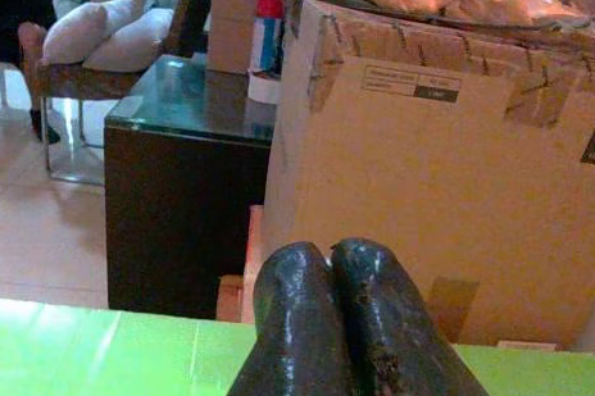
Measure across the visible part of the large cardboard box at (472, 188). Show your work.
Physical span: about 26.1 cm
Endpoints: (446, 331), (501, 40)
Apparent span = sqrt((501 - 446)^2 + (331 - 40)^2) = 296 px
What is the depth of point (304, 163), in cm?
40.9
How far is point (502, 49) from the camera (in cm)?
37.6
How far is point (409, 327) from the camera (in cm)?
7.1
